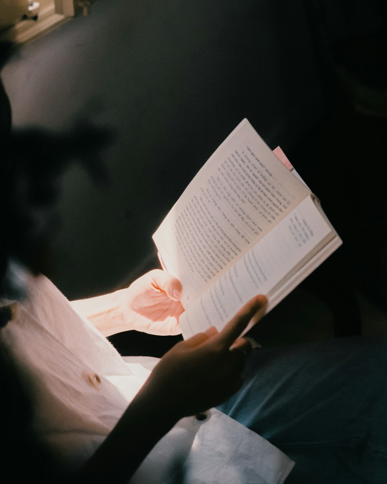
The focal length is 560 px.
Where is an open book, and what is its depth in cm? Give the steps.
Pixel: (242, 233)
Endpoints: (184, 336), (282, 156)
Apparent span = sqrt((282 - 184)^2 + (336 - 156)^2) = 205 px
Physical span: about 22.0 cm
Depth = focal length * physical span / apparent span = 560 * 22.0 / 205 = 60.1 cm
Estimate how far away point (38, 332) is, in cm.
63.4
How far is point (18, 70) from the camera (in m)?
0.754
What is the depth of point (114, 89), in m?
0.905
